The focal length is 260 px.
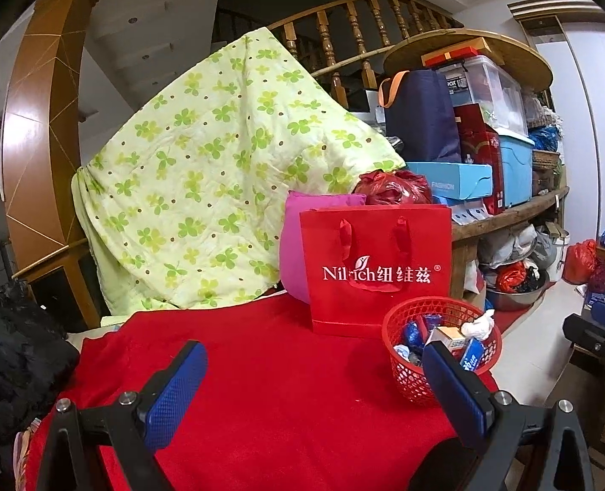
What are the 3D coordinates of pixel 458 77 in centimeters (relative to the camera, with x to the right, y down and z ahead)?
(64.9, -74.7, 79.3)

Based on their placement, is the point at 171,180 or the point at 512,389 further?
the point at 171,180

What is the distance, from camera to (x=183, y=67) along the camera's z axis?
2.957 meters

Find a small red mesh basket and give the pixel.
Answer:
(411, 381)

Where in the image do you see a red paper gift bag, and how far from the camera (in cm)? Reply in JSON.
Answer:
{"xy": [377, 266], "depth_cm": 57.8}

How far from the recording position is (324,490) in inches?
10.43

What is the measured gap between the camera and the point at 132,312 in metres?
1.024

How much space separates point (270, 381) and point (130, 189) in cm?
105.7

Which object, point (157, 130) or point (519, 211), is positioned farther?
point (157, 130)

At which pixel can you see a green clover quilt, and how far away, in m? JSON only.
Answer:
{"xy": [212, 173], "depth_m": 1.150}

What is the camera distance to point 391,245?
0.550m

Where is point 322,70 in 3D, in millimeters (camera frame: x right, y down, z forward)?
(104, -1047, 1285)

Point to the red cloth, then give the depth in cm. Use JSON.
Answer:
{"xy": [271, 402], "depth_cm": 47.7}

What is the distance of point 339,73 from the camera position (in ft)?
4.489

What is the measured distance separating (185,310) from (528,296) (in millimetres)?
1722

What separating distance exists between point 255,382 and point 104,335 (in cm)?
64.2

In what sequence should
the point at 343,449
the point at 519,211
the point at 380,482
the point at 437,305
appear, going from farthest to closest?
the point at 519,211 → the point at 437,305 → the point at 343,449 → the point at 380,482

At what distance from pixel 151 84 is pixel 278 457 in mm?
4398

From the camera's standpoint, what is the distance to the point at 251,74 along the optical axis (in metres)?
1.053

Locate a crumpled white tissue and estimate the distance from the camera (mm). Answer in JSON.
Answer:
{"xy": [479, 324], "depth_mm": 395}

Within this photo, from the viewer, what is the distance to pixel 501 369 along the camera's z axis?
2.642 feet

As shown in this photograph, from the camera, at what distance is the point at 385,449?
32.2 centimetres
